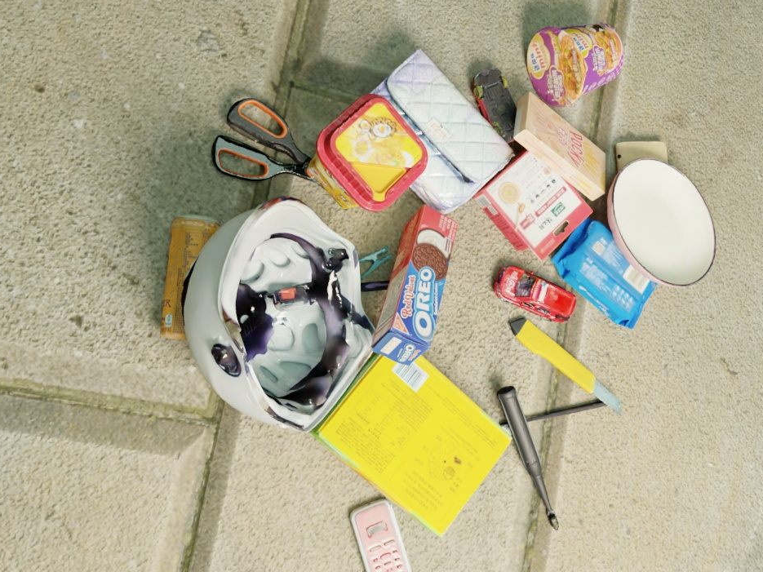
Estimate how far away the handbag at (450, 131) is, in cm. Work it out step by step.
Edges: (381, 82), (480, 189)
Real size ≈ 19.3 cm
Size in the image = √((480 − 381)² + (189 − 82)²) = 146 px
Focal length ≈ 750 px
Distance = focal length × real size ÷ size in the image = 750 × 19.3 ÷ 146 = 99.1 cm
